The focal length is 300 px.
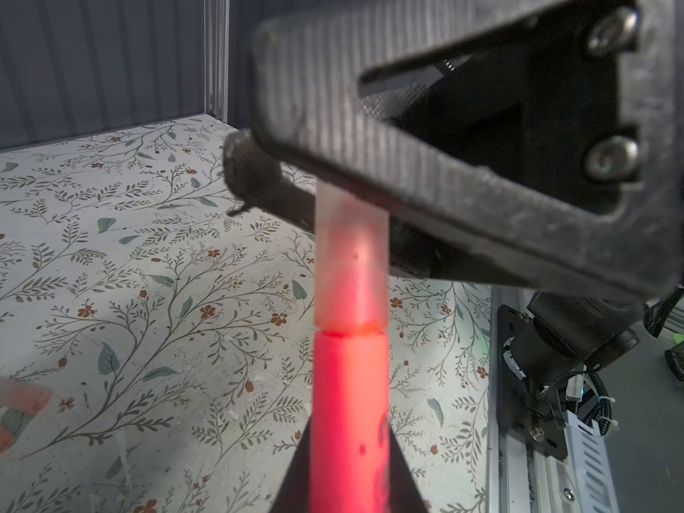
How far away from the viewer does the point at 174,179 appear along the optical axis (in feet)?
1.587

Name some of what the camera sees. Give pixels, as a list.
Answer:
- translucent cap (350, 266)
- pink pen (350, 406)

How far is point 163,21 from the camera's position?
1.889 feet

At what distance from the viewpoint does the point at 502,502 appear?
0.263 metres

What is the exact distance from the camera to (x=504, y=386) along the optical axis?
347 millimetres

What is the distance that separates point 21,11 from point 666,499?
94.8 cm

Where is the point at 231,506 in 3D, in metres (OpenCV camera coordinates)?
(-0.079, 0.167, 0.215)

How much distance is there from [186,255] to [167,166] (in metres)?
0.217

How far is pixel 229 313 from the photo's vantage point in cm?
33.1

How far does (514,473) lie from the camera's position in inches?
11.25

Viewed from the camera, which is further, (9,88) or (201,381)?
(9,88)

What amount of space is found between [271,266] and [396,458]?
0.348m

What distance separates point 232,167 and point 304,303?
0.300 meters

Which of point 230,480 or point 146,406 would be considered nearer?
point 230,480

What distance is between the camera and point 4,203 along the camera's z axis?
35.8 centimetres

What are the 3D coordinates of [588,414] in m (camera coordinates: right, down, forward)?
(0.302, 0.180, 0.361)

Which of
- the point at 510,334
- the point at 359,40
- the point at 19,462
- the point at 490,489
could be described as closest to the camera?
the point at 359,40

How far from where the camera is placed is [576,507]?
275mm
